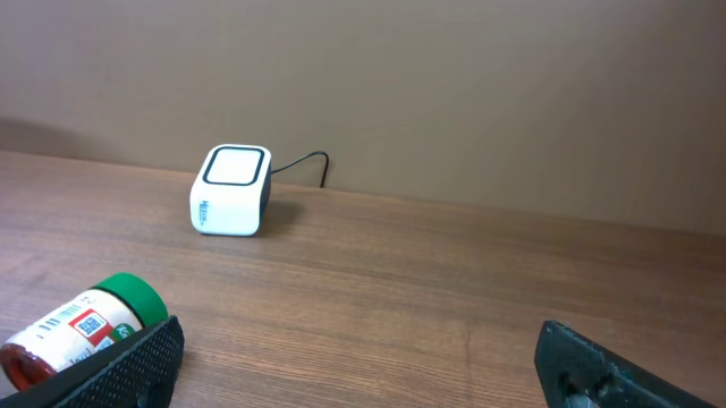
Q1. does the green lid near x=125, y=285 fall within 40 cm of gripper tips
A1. Yes

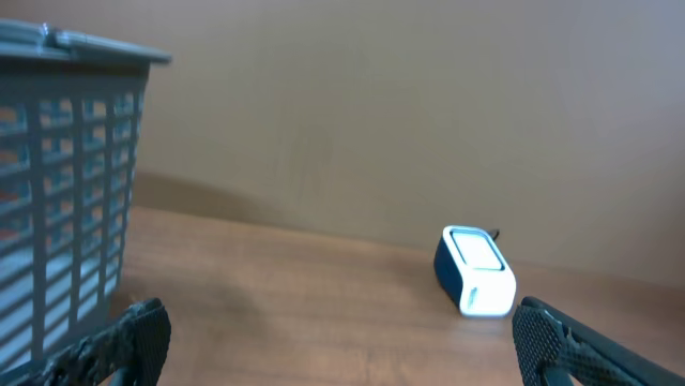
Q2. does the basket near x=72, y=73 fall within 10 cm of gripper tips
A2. No

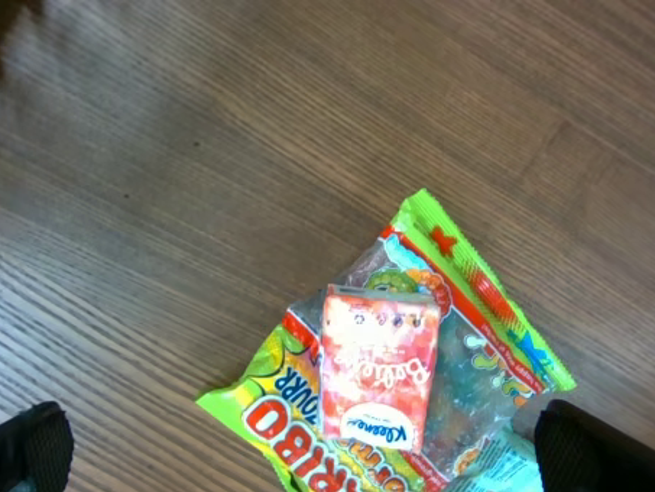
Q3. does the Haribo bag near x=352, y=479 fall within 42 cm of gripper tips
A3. Yes

